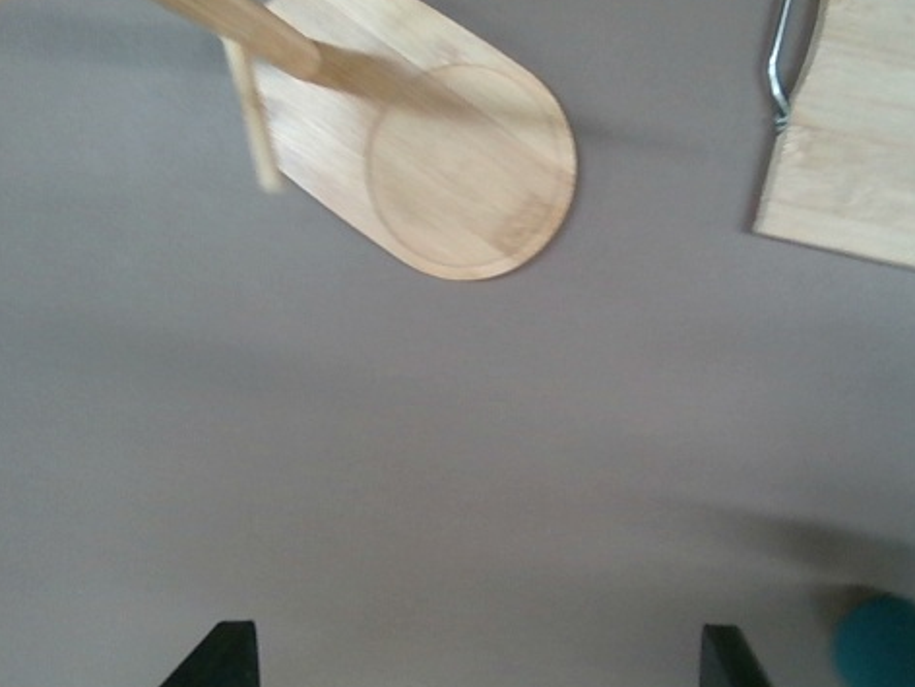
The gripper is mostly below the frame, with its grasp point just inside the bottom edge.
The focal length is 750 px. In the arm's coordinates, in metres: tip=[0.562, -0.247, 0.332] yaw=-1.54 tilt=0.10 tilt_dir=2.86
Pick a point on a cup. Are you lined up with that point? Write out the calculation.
Cup: pixel (910, 654)
Where the gripper would land: (525, 385)
Error right in the image ≈ 0.225 m
Error up in the image ≈ -0.151 m
Image right, in the arm's axes = (cos(yaw), sin(yaw)) = (cos(-1.54), sin(-1.54)) = (0.031, -1.000)
Image up, in the arm's axes = (-sin(yaw), cos(yaw)) = (1.000, 0.031)
Move = error right × image right + error up × image up = 0.225 × (0.031, -1.000) + (-0.151) × (1.000, 0.031) = (-0.144, -0.230) m
Goal = tip + move = (0.562, -0.247) + (-0.144, -0.230) = (0.418, -0.477) m
Distance to move = √((-0.144)² + (-0.230)²) = 0.271 m
Lined up (within 0.02 m)? 0.271 ≥ 0.02, so no
